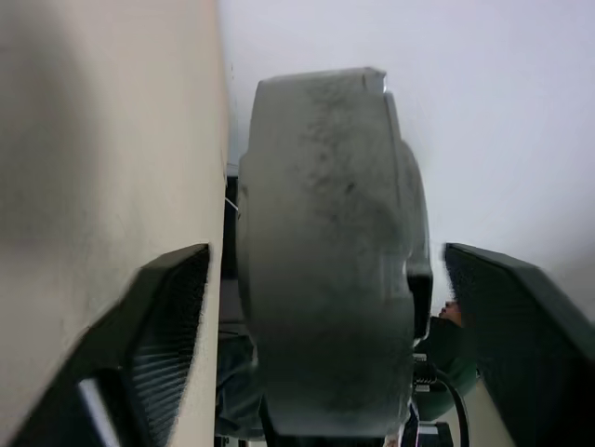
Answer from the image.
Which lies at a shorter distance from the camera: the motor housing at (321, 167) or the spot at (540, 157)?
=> the motor housing at (321, 167)
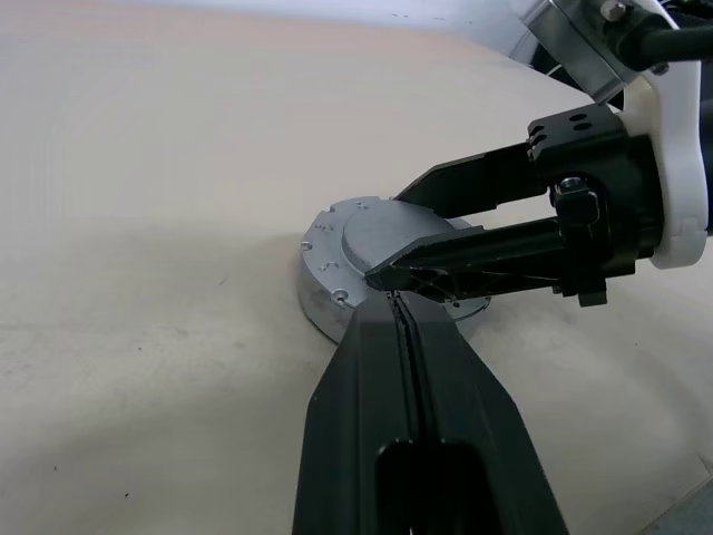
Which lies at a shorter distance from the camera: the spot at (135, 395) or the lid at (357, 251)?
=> the spot at (135, 395)
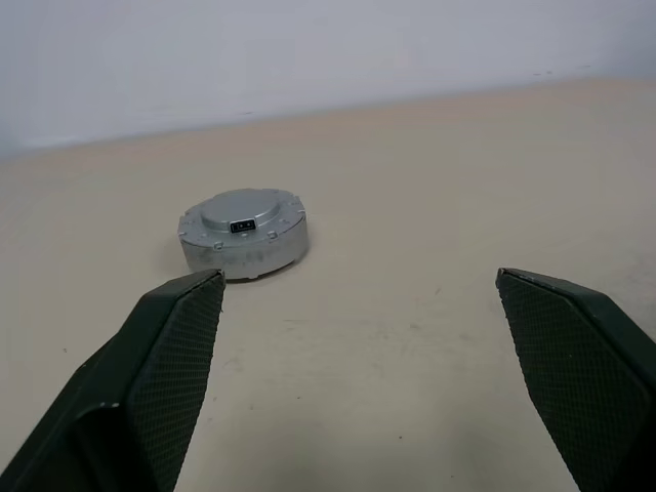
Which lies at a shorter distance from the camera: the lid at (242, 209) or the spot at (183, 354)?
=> the spot at (183, 354)
